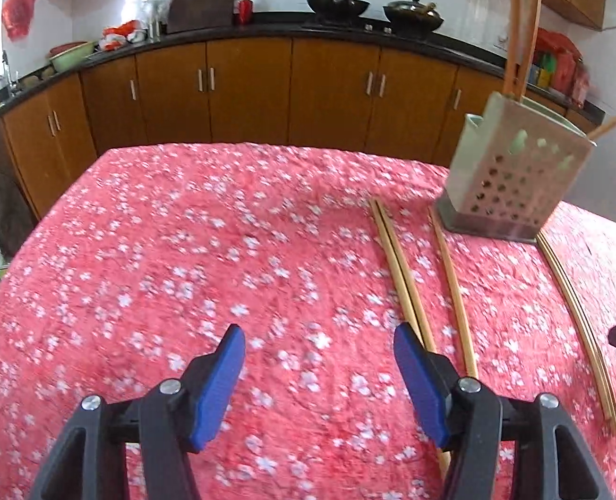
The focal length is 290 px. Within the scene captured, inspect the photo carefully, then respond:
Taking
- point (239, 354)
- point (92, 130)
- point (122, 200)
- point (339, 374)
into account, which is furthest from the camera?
point (92, 130)

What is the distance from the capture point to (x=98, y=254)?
0.21 m

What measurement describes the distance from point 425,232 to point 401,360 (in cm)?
18.5

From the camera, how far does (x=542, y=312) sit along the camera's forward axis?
194 millimetres

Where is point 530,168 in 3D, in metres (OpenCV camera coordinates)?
(0.200, -0.076, 0.198)

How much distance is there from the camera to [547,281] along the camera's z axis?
222 millimetres

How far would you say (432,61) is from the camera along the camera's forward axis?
1.02 metres

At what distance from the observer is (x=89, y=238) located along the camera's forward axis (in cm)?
22.3

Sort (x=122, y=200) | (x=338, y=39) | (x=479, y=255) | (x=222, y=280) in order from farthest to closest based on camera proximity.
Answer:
(x=338, y=39), (x=122, y=200), (x=479, y=255), (x=222, y=280)

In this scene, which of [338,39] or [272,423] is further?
[338,39]

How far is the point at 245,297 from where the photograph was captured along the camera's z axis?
0.640 ft

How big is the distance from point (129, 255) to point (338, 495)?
0.23 metres

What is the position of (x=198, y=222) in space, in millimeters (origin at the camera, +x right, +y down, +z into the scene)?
(-100, -25, 250)

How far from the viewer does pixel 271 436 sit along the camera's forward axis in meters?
0.13

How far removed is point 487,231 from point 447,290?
0.10 meters

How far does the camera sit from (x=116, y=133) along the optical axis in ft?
4.09

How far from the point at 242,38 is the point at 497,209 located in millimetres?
1234

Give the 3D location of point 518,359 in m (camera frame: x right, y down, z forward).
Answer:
(0.157, 0.081, 0.164)

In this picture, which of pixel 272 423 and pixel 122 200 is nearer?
pixel 272 423

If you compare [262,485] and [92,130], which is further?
[92,130]

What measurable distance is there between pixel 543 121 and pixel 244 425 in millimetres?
303

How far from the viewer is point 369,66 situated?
42.12 inches

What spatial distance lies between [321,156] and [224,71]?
3.538 ft
